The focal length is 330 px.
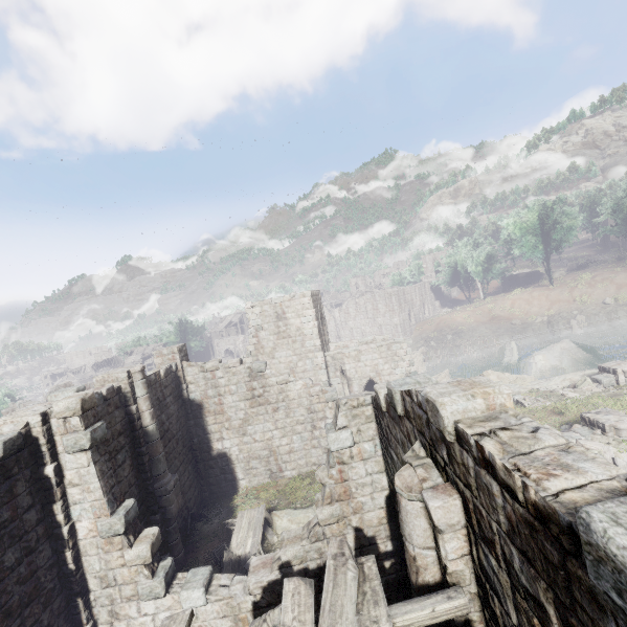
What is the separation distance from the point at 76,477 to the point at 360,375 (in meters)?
17.6

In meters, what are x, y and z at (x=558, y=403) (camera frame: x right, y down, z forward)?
(13.11, 4.85, 17.94)

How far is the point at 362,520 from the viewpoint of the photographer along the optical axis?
919 cm

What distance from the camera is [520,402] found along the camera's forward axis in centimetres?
1914

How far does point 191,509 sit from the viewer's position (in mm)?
16473

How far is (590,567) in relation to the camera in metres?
1.76

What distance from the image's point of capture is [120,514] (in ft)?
29.8

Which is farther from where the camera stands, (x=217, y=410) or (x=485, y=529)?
(x=217, y=410)

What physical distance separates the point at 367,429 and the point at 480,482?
243 inches

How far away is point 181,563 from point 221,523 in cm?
237

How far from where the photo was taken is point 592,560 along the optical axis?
173 cm

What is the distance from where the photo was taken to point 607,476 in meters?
2.24

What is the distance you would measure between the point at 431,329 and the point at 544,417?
113ft

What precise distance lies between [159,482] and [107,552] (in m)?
4.33

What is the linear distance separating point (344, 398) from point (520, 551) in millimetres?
6592

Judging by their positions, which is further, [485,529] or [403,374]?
[403,374]

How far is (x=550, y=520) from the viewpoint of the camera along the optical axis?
217cm

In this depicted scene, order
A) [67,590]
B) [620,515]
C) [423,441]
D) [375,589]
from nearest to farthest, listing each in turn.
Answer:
[620,515] → [375,589] → [423,441] → [67,590]

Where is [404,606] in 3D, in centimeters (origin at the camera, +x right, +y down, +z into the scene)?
(96, 309, 355)

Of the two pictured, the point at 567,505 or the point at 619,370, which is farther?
the point at 619,370

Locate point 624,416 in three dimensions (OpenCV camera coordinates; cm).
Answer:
(1284, 426, 1384)

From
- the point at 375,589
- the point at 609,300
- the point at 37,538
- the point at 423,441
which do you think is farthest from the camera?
the point at 609,300

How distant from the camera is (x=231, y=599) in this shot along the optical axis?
359 inches
